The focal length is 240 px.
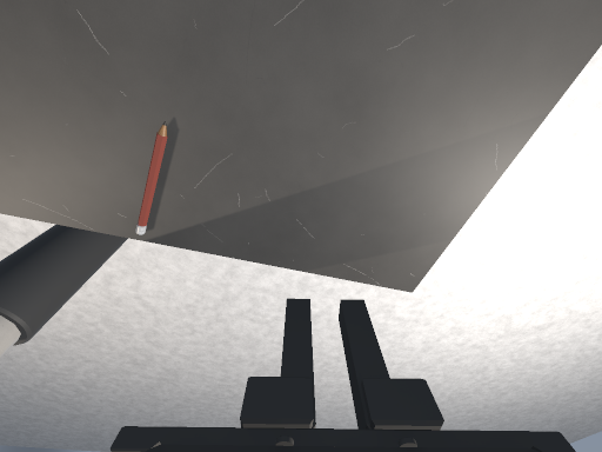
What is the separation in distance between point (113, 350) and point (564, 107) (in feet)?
9.320

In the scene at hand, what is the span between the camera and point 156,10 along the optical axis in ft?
0.485

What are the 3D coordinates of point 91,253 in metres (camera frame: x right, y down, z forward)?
(-0.324, 0.043, 0.376)

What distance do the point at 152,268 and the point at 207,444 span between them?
59.24 inches

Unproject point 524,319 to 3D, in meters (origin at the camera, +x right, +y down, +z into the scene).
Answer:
(1.500, 0.626, 1.633)

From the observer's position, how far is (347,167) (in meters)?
0.204

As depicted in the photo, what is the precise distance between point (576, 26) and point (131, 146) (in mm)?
317

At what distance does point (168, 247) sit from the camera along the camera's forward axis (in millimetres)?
1259

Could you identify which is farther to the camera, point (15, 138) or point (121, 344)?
point (121, 344)

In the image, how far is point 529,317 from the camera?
1620 millimetres

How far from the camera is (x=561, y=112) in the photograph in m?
0.927

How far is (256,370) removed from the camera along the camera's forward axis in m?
1.952

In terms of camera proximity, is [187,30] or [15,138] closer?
[187,30]

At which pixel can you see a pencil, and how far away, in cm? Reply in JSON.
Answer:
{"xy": [152, 178], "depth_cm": 19.9}

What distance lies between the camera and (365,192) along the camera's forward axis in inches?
8.53

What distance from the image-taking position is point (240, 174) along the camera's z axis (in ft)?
0.676

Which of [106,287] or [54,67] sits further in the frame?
[106,287]

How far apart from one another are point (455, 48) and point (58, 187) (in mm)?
326
